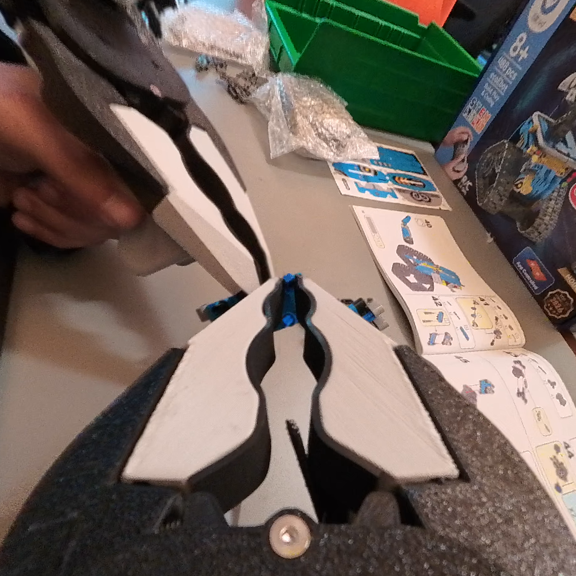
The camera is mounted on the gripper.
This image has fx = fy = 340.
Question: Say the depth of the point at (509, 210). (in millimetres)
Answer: Approximately 424 millimetres.

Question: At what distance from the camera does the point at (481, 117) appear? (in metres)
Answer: Approximately 0.465 metres.

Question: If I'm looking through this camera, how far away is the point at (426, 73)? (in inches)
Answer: Approximately 18.7 inches.

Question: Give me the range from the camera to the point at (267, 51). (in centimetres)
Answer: Approximately 51.3 centimetres.

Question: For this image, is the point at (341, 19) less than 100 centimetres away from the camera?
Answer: Yes.

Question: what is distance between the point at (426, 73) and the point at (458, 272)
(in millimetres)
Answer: Approximately 283 millimetres.

